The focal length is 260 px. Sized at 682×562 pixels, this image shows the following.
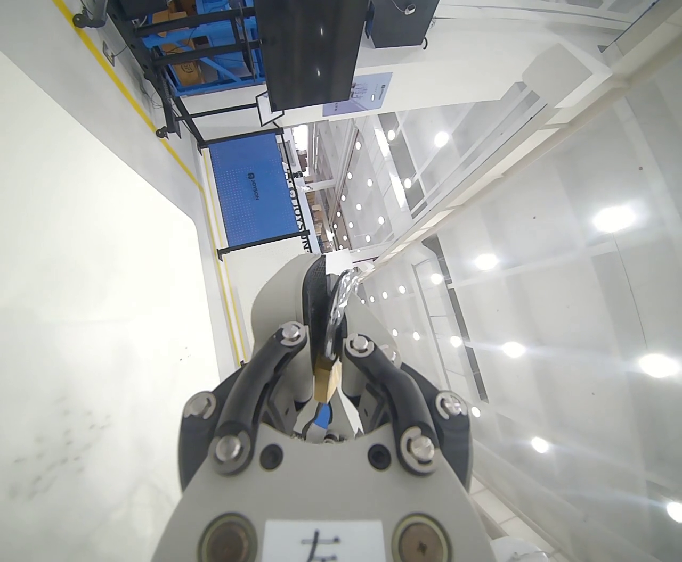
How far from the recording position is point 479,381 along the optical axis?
8.00m

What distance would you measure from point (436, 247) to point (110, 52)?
350.17 inches

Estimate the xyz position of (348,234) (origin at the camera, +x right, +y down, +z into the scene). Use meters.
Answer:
(0.711, -1.990, 10.930)

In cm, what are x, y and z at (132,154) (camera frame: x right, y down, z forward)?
(-130.9, -83.5, 160.1)

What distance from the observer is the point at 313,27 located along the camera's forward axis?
1790 millimetres

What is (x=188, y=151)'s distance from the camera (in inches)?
104.59

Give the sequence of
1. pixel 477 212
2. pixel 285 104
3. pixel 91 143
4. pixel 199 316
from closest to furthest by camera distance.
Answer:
pixel 91 143, pixel 199 316, pixel 285 104, pixel 477 212

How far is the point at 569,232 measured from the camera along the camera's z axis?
5194 mm

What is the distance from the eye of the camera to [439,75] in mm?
2991

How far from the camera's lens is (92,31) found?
1.31 meters

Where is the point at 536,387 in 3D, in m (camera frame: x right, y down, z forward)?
(5.351, 2.791, 6.362)

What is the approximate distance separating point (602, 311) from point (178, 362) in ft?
24.35

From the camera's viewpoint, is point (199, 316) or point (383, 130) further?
point (383, 130)

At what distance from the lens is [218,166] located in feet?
10.25

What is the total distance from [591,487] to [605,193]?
6.70 metres

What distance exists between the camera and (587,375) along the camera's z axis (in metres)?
5.31

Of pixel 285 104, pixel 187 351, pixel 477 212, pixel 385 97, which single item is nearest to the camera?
pixel 187 351

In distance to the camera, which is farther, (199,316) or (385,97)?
(385,97)

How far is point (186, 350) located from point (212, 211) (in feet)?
9.86

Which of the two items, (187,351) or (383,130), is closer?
(187,351)

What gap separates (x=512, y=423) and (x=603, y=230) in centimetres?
572.4

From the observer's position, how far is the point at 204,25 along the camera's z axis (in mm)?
1909

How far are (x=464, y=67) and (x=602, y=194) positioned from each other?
4.03 metres
